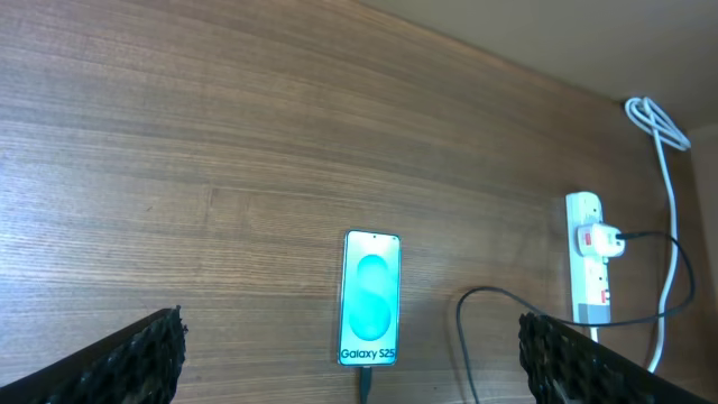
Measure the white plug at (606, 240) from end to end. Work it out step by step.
Physical size: about 6.5 cm
Edge pixels: (578, 240), (624, 240)
Apparent size = 624 - 578 = 46 px
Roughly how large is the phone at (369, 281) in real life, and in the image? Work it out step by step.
Physical size: about 14.4 cm
Edge pixels: (367, 364), (371, 232)
Apparent size = sqrt((371 - 367)^2 + (364 - 232)^2) = 132 px
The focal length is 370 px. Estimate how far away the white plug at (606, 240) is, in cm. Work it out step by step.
Depth = focal length * physical size / apparent size = 370 * 6.5 / 46 = 52.3 cm
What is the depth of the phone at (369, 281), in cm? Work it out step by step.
Depth = focal length * physical size / apparent size = 370 * 14.4 / 132 = 40.4 cm
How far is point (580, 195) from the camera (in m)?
0.569
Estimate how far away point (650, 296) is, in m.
0.634
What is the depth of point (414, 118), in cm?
49.3
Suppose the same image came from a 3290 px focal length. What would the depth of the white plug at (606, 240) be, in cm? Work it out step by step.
Depth = focal length * physical size / apparent size = 3290 * 6.5 / 46 = 464.9 cm
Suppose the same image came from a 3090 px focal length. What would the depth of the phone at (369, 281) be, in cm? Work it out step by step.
Depth = focal length * physical size / apparent size = 3090 * 14.4 / 132 = 337.1 cm
